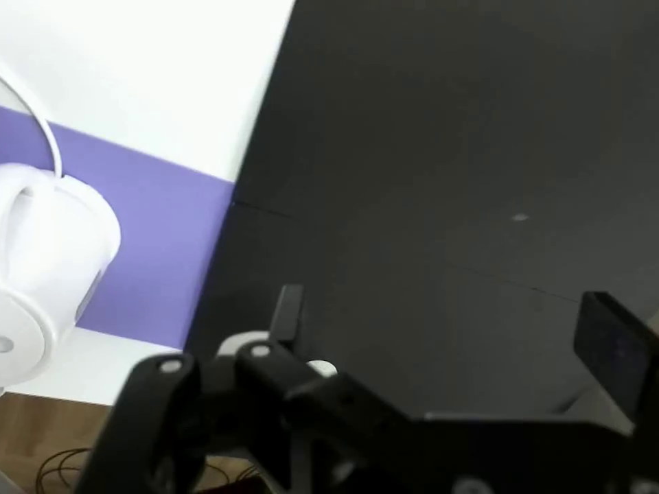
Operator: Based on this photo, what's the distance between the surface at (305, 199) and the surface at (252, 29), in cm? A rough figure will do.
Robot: A string stretched from the surface at (305, 199) to the surface at (252, 29) would measure 18 centimetres.
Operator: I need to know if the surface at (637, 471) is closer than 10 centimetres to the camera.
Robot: yes
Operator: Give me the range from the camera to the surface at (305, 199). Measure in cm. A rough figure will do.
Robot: In this image, the depth of the surface at (305, 199) is roughly 57 centimetres.
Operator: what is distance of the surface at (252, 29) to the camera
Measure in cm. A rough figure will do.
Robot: The camera depth at the surface at (252, 29) is 47 centimetres.
